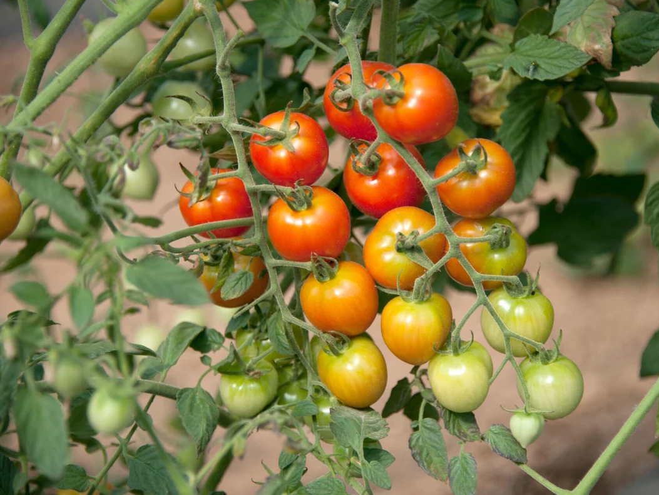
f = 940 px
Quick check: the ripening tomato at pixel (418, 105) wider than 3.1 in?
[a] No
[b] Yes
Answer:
[a] No
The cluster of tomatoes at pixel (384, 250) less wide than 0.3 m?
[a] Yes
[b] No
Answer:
[a] Yes
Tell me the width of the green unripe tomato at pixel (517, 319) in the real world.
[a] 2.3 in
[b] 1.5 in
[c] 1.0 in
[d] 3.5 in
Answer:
[b] 1.5 in
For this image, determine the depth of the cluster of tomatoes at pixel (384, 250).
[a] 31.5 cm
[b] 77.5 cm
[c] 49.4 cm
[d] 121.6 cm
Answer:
[c] 49.4 cm
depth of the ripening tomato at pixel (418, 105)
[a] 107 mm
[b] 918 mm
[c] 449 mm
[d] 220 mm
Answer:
[c] 449 mm
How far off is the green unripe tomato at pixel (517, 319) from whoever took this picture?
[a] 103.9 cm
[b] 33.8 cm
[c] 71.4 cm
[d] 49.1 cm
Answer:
[d] 49.1 cm
